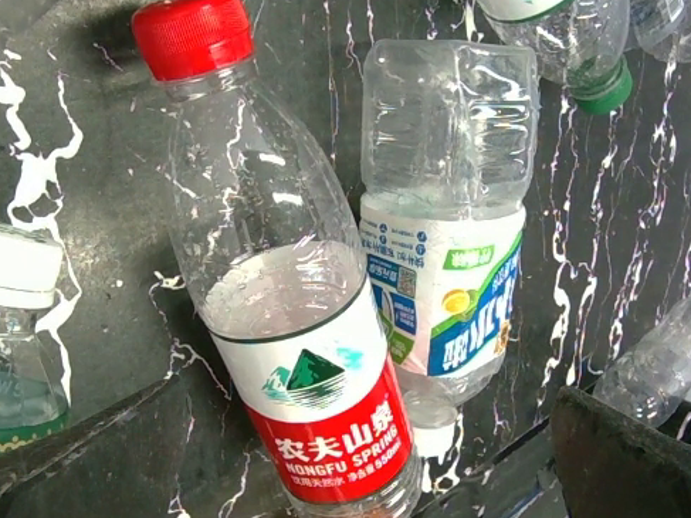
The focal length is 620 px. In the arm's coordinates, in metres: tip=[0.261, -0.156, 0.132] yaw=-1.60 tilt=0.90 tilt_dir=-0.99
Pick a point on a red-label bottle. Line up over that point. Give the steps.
Red-label bottle: at (308, 395)
Spot straight below the gripper: (193, 303)
Gap right in the image ≈ 0.026 m
Gap up in the image ≈ -0.036 m
Image right, in the arm's axes = (cos(yaw), sin(yaw)) = (cos(-1.60), sin(-1.60)) = (-0.029, -1.000)
Image up, in the arm's axes = (-sin(yaw), cos(yaw)) = (1.000, -0.029)
Move = gap right · image right + gap up · image up = 0.026 · (-0.029, -1.000) + (-0.036) · (1.000, -0.029) = (-0.037, -0.025) m
Goal = tip + move = (0.261, -0.156) + (-0.037, -0.025) = (0.224, -0.181) m
Length of the move = √((-0.037)² + (-0.025)²) = 0.045 m
Lined up already (within 0.02 m)? 0.045 ≥ 0.02, so no
